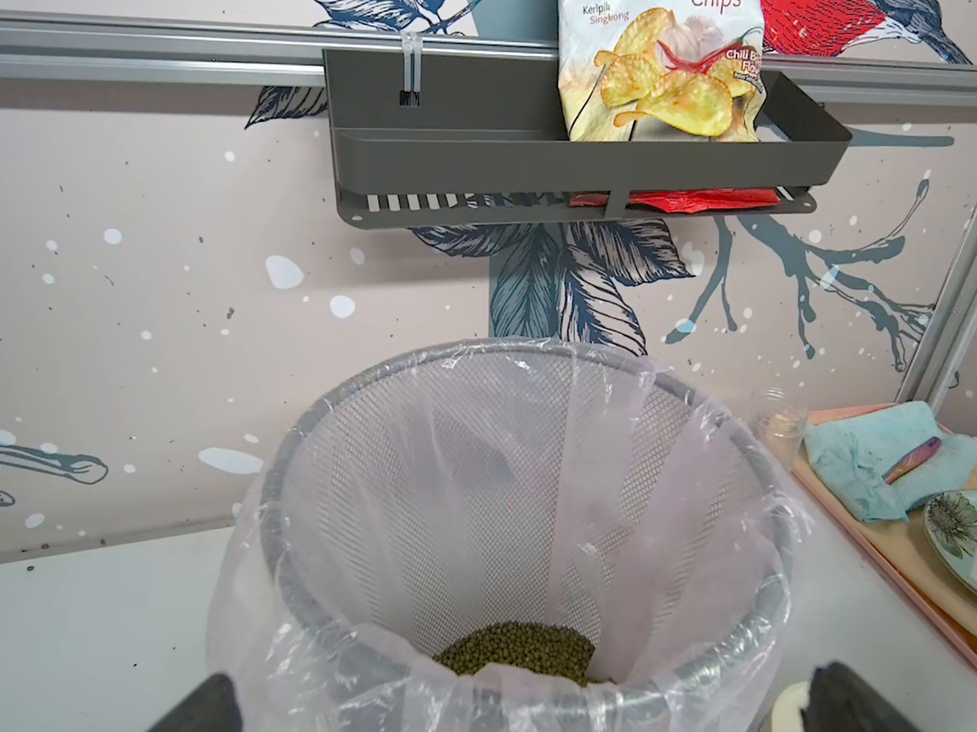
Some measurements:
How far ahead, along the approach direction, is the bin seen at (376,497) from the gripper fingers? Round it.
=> 0.21m
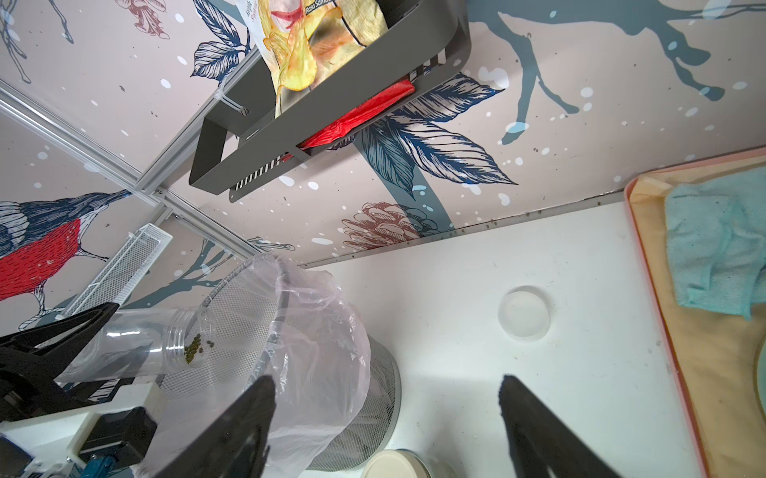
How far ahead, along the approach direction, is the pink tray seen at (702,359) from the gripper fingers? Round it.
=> 0.13m
